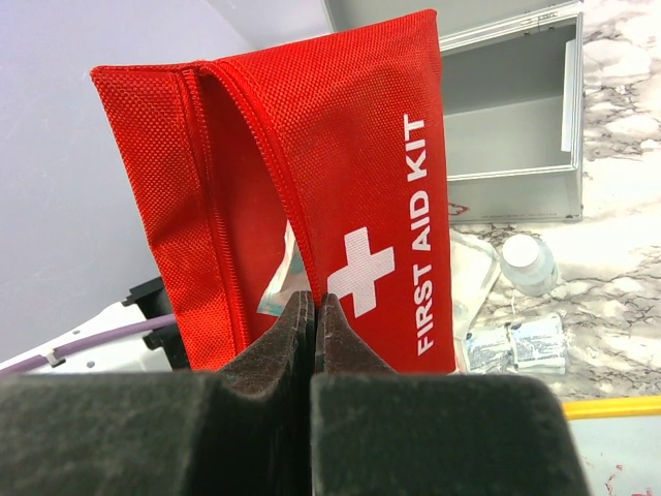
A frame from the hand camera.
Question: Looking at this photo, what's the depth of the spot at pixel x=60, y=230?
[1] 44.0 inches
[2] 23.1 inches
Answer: [2]

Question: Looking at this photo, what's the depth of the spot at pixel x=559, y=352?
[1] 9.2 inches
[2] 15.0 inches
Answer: [2]

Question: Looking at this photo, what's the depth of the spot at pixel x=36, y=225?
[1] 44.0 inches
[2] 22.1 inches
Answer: [2]

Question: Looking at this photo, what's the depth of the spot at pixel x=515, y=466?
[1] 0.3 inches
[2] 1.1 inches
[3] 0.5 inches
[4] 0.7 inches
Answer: [2]

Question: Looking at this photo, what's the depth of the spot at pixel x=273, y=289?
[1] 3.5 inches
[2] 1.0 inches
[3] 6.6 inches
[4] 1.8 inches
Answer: [3]

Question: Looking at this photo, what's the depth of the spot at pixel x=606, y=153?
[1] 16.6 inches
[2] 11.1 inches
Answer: [1]

